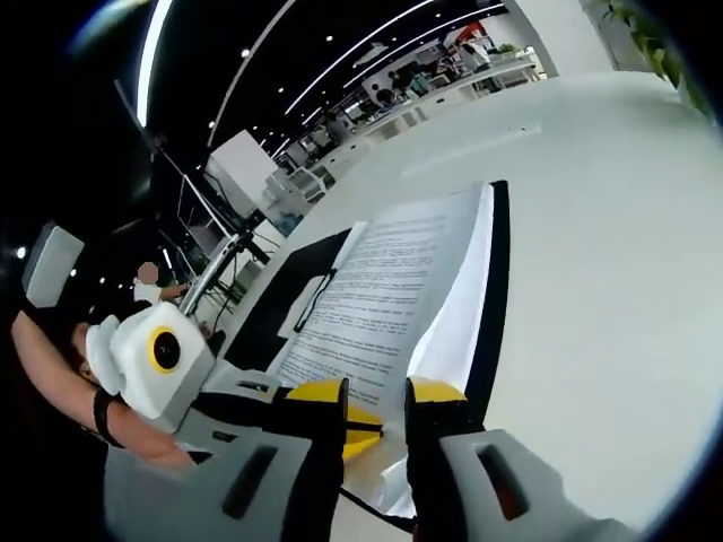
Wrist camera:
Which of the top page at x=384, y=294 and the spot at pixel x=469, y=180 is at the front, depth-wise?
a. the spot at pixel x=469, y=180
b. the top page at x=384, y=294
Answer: b
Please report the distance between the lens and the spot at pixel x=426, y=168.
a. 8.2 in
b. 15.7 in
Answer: b
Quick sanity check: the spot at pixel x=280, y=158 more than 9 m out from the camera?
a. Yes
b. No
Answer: b
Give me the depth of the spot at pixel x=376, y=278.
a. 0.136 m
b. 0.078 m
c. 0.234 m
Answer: c
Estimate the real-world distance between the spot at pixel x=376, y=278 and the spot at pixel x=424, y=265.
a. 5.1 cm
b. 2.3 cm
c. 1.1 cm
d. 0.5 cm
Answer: a
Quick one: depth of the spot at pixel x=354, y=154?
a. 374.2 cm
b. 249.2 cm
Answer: b
